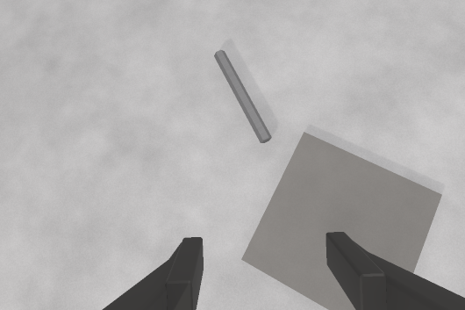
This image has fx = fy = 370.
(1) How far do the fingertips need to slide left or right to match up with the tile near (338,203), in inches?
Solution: 2.1 inches to the right
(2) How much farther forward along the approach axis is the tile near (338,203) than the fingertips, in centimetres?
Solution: Roughly 9.7 centimetres
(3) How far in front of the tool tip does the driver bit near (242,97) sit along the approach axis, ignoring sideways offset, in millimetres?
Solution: Roughly 125 millimetres
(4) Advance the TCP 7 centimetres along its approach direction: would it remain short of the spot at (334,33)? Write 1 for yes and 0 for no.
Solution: 1
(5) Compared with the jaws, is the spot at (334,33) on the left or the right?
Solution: Right
